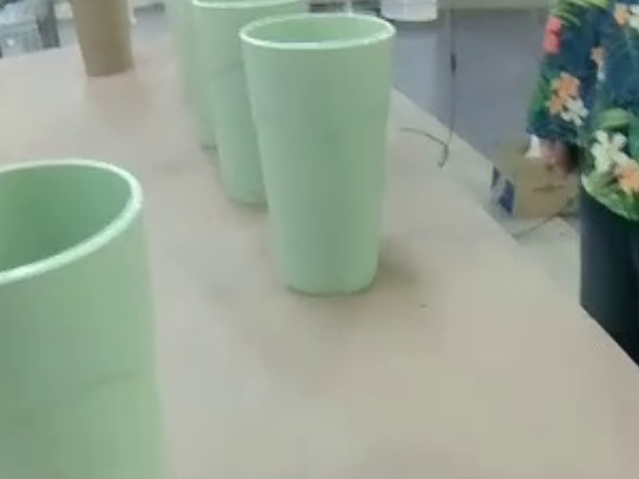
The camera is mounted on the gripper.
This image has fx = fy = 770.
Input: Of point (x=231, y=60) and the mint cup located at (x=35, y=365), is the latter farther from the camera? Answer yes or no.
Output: No.
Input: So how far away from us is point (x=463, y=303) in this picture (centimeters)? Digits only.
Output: 47.4
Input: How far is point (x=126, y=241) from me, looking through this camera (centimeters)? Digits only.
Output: 21.6
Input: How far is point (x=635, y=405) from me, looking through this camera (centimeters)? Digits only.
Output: 38.0
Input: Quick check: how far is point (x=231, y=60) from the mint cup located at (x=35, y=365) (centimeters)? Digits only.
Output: 37.9
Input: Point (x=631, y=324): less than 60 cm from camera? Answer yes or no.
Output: No.
